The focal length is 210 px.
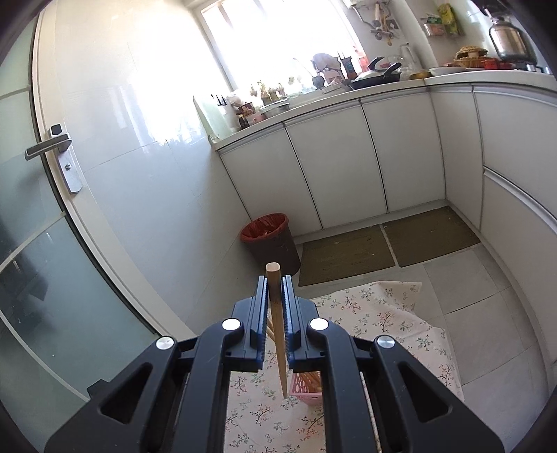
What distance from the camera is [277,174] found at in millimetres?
1134

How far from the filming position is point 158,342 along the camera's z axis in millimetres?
61

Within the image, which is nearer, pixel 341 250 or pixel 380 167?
pixel 380 167

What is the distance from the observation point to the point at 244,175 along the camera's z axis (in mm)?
1174

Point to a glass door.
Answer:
(52, 209)

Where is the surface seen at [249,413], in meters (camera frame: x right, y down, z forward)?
(-0.059, 0.421, 0.357)

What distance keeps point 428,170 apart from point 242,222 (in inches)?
43.51

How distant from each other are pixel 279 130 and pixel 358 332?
0.95 m

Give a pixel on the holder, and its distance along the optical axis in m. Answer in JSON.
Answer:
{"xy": [308, 385], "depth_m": 0.328}

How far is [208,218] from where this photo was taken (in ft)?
3.10

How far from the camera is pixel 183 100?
895 millimetres

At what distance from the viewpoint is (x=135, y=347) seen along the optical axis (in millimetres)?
372

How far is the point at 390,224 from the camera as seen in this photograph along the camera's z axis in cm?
115.8

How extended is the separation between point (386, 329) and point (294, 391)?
0.27m

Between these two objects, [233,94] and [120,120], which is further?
[233,94]

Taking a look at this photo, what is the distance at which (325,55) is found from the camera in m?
0.99

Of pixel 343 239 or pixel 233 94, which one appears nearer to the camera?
pixel 343 239

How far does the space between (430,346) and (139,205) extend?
89.5 centimetres

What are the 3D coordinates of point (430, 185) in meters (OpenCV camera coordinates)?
(0.887, -0.254, 0.968)
